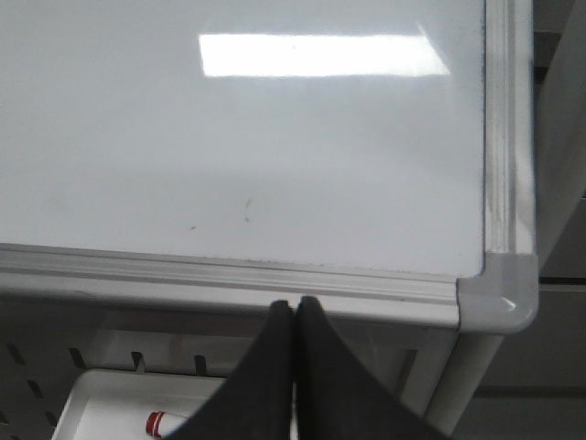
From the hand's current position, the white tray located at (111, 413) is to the left.
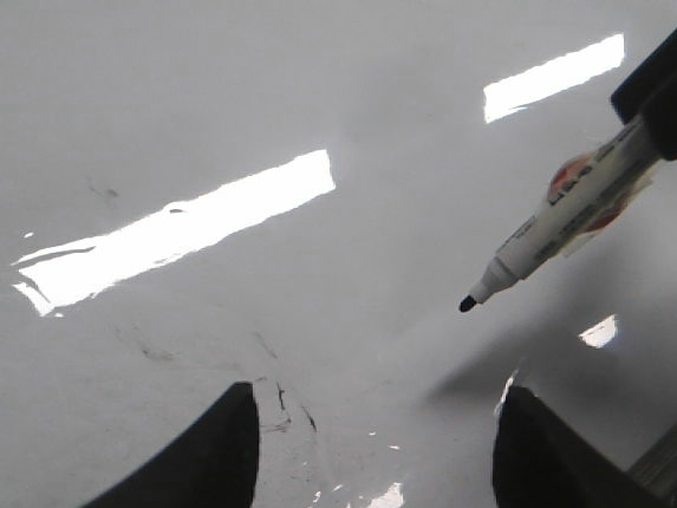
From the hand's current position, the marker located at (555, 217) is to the right.
